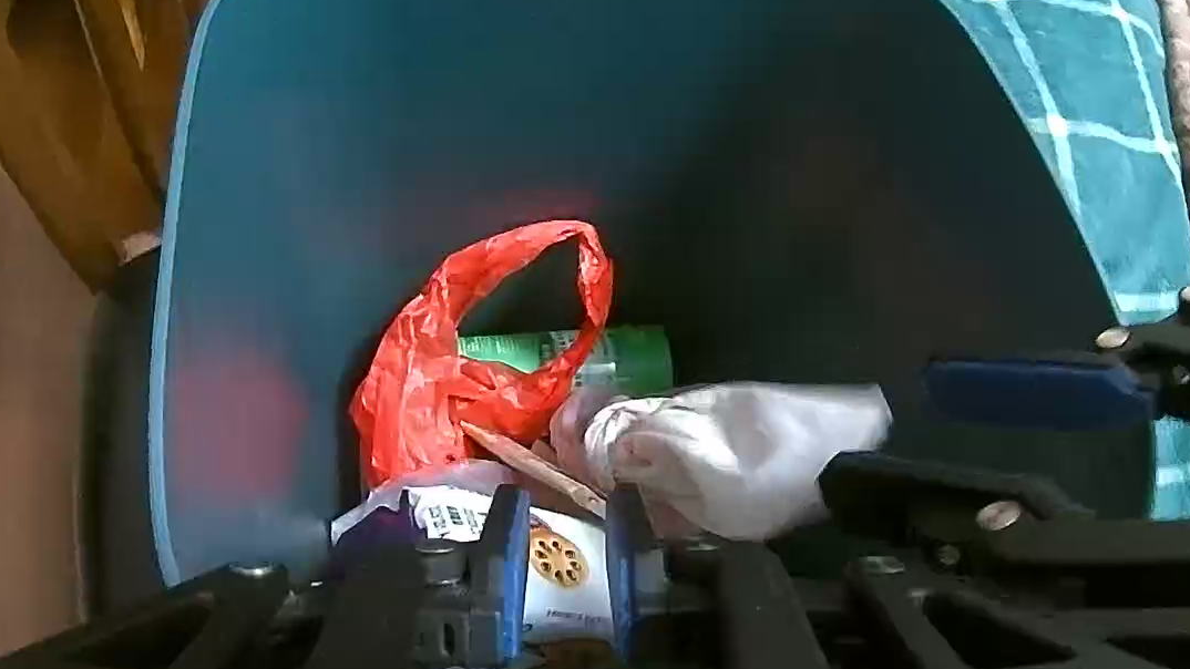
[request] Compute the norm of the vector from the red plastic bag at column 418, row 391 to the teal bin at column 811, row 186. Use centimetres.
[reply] 19.3
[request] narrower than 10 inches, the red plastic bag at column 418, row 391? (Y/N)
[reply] Y
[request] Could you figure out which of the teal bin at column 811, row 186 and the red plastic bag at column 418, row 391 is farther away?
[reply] red plastic bag
